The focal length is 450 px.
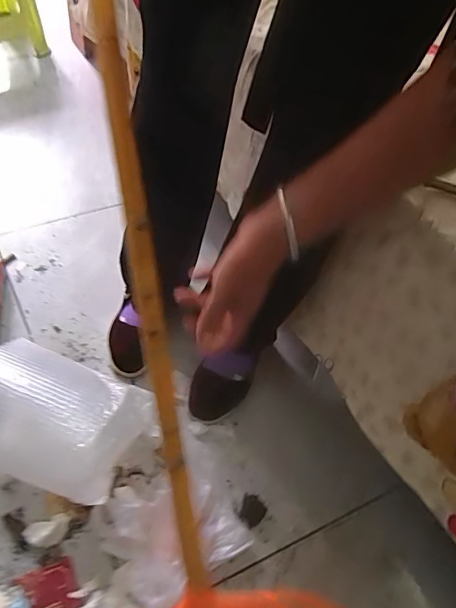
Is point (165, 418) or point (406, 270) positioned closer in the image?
point (165, 418)

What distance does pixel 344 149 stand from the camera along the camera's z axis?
0.398 metres

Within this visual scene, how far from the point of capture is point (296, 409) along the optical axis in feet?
2.638

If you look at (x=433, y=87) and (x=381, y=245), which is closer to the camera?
(x=433, y=87)

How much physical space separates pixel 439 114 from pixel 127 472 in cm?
60.7

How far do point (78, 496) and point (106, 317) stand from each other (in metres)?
0.354

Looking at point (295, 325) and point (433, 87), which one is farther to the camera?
point (295, 325)

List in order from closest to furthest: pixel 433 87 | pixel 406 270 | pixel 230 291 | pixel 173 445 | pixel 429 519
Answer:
pixel 433 87, pixel 173 445, pixel 230 291, pixel 406 270, pixel 429 519

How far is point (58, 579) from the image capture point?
22.19 inches

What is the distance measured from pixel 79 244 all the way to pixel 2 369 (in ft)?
1.227

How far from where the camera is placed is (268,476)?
2.396ft

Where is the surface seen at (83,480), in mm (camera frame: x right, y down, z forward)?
(-209, 257, 606)

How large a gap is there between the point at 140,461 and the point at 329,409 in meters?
0.347

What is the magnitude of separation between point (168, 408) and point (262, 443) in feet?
1.345

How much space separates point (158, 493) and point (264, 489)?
0.184 meters

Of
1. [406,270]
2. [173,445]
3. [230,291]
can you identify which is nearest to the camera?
[173,445]

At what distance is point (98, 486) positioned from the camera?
0.597m

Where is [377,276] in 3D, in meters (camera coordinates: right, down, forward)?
(0.178, -0.027, 0.581)

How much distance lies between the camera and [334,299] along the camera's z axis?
2.149ft

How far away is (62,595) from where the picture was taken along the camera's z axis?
0.552m

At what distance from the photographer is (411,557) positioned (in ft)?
2.227

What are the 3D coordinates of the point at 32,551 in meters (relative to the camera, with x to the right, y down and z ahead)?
(-0.285, 0.363, 0.591)

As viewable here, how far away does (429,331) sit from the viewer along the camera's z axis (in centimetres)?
53.7
